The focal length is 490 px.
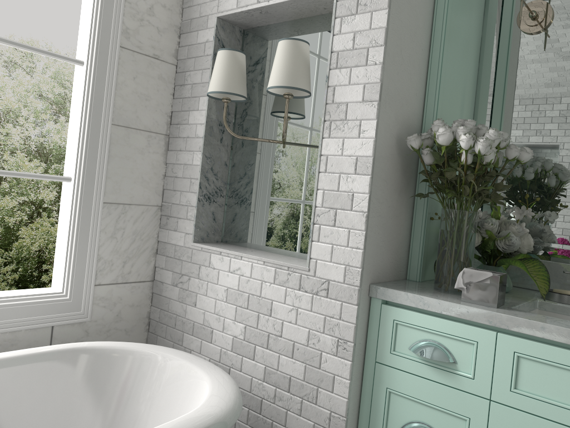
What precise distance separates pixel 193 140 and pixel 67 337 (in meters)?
1.06

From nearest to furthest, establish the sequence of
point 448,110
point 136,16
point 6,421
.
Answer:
point 6,421
point 448,110
point 136,16

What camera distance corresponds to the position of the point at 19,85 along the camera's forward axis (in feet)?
22.1

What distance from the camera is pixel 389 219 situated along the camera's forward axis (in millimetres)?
1893

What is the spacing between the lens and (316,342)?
6.11ft

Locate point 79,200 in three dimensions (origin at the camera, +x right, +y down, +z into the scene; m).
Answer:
(-0.92, 0.03, 2.20)

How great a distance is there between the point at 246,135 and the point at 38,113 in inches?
222

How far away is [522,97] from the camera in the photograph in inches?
86.8

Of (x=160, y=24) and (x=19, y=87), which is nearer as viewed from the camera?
(x=160, y=24)

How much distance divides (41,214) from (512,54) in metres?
6.71

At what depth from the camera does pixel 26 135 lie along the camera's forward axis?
22.5 feet

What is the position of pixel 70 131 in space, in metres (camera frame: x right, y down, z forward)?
(-0.97, -0.28, 2.24)

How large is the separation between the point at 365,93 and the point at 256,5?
0.75 m

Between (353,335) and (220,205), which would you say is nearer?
(353,335)

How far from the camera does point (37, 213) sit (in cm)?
705

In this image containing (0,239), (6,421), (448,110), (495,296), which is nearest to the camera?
(495,296)

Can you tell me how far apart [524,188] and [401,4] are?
0.98m

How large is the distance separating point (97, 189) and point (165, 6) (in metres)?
0.97

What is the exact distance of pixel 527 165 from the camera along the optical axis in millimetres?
2174

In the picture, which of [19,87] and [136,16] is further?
[19,87]

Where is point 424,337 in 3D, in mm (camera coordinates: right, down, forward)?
(476, 492, 1679)

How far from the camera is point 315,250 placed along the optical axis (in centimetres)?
190

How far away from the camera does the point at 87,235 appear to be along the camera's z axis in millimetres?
2241
